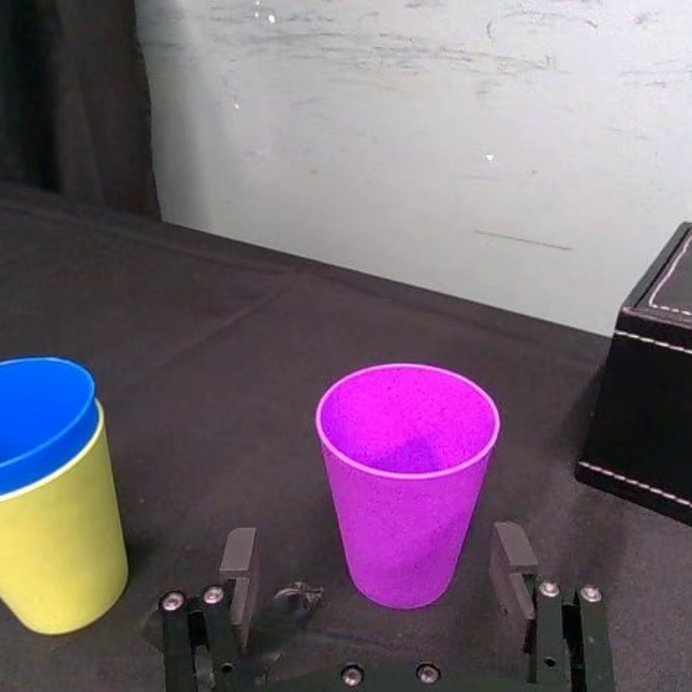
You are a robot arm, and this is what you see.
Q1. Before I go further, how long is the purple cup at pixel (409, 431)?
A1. Approx. 9.1cm.

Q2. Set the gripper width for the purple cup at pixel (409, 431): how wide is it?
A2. Approx. 5.4cm.

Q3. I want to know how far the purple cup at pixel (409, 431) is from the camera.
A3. Approx. 23.9cm.

